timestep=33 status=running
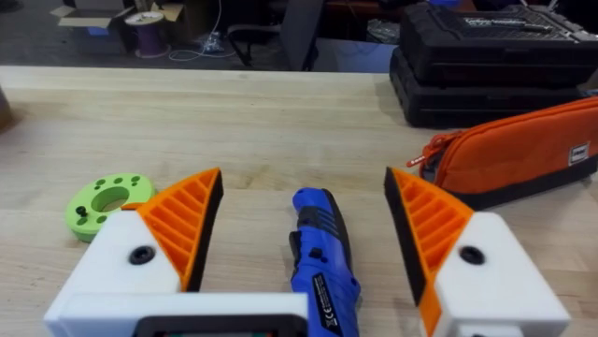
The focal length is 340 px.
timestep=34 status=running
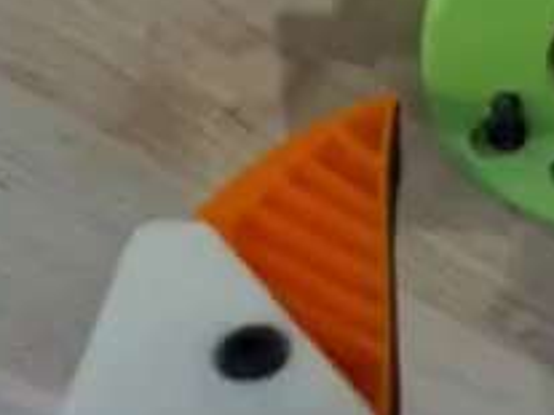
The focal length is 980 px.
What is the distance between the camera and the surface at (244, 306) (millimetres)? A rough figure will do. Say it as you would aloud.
One hundred sixty millimetres
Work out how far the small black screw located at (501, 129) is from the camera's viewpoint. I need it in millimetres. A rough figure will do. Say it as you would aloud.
One hundred ninety-six millimetres
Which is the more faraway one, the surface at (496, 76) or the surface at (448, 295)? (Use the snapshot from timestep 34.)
The surface at (448, 295)
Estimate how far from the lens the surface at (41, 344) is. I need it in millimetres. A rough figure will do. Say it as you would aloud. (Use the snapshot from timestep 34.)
Two hundred eighty-nine millimetres
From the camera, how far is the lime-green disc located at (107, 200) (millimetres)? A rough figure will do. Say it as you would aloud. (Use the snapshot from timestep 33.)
Three hundred eighty-two millimetres
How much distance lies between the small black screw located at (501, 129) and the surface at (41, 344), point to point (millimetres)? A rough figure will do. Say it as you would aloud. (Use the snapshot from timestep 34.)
One hundred fifty-one millimetres
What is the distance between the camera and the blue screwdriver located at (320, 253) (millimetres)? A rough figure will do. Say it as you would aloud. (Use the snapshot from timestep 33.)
Two hundred eighty-six millimetres
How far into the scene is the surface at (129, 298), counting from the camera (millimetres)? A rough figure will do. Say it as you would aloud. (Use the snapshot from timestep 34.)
One hundred sixty-one millimetres
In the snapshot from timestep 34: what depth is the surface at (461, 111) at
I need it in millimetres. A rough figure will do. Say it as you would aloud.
One hundred ninety-seven millimetres
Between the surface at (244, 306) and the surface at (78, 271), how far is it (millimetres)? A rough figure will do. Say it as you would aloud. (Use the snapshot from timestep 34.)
One hundred nineteen millimetres
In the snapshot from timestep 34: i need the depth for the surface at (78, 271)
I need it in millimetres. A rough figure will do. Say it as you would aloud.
Two hundred seventy-one millimetres
